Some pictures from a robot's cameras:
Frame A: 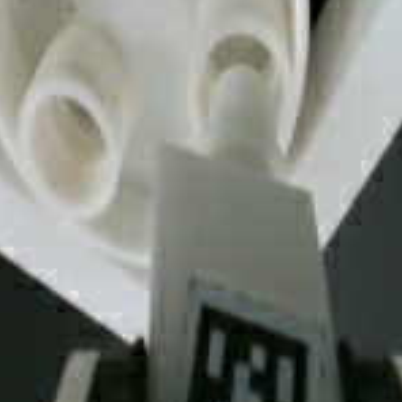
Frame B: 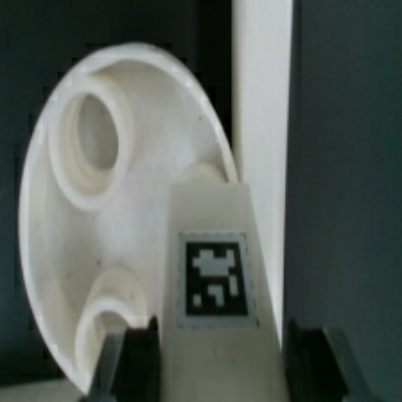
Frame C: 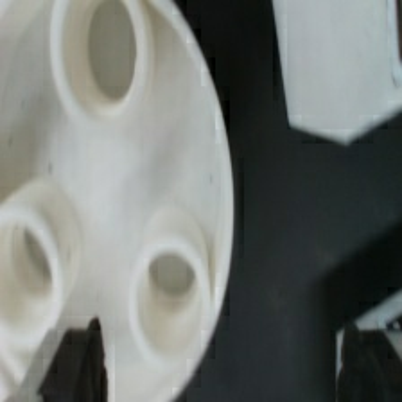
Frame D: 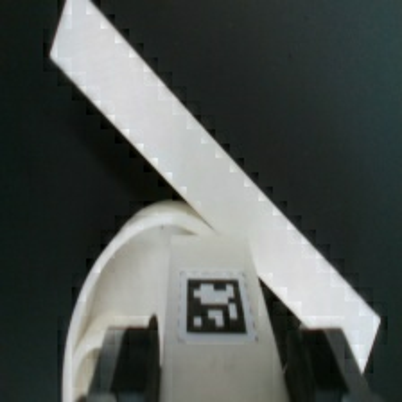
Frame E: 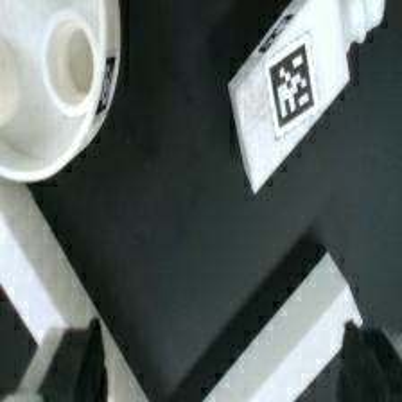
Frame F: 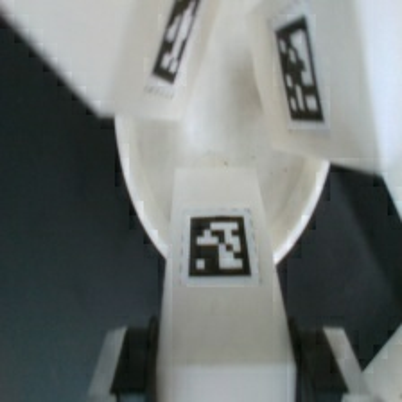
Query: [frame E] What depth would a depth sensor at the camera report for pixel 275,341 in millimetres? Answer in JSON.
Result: {"value_mm": 206}
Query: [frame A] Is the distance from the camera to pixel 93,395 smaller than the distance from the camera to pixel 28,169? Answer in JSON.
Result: {"value": true}
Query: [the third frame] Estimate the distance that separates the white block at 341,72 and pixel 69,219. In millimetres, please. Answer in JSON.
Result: {"value_mm": 112}
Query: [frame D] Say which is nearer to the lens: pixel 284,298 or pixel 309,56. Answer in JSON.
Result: {"value": "pixel 284,298"}
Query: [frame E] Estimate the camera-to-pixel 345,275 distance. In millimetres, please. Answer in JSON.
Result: {"value_mm": 218}
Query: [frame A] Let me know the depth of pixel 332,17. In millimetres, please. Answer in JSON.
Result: {"value_mm": 142}
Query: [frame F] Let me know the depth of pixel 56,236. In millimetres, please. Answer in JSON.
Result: {"value_mm": 172}
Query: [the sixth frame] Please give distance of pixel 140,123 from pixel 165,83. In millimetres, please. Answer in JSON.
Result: {"value_mm": 55}
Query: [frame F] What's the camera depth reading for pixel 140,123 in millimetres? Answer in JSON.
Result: {"value_mm": 151}
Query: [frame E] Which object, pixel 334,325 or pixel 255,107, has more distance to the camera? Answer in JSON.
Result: {"value": "pixel 334,325"}
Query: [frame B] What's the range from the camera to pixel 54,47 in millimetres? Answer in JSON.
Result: {"value_mm": 144}
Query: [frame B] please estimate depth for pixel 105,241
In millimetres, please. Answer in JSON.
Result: {"value_mm": 160}
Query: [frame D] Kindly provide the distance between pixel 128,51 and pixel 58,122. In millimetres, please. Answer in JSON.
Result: {"value_mm": 56}
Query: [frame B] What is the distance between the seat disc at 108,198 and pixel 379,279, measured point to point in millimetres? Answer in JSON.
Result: {"value_mm": 169}
